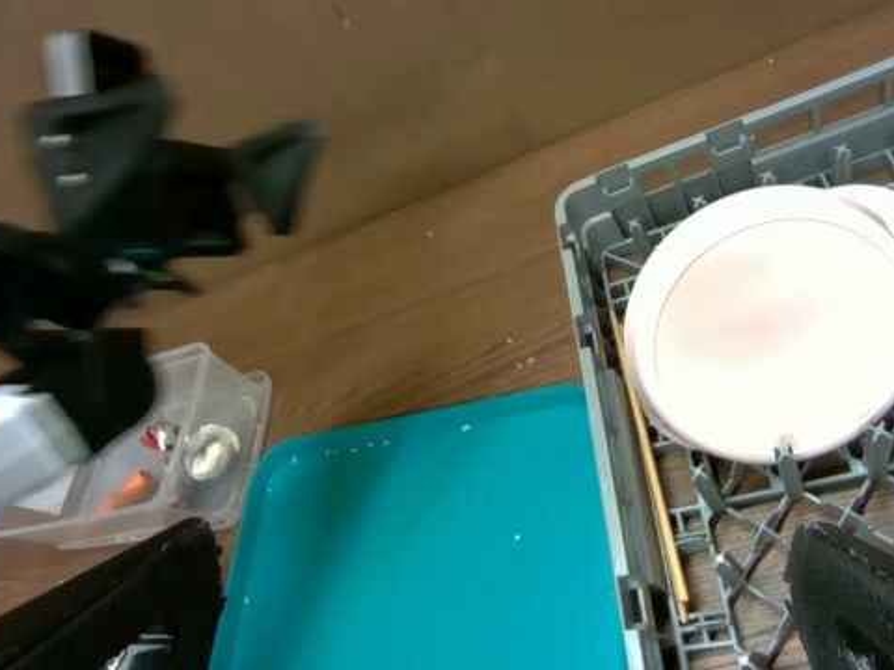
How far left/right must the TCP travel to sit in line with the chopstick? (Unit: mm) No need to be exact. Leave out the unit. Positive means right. 115
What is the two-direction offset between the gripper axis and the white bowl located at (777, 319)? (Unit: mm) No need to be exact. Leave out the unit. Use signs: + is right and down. (162, 72)
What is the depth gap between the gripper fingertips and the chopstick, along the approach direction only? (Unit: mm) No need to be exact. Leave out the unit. 254
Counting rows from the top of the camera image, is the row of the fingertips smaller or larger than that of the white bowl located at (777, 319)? larger
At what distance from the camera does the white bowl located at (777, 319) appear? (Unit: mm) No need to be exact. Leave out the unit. 363
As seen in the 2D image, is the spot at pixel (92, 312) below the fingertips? no
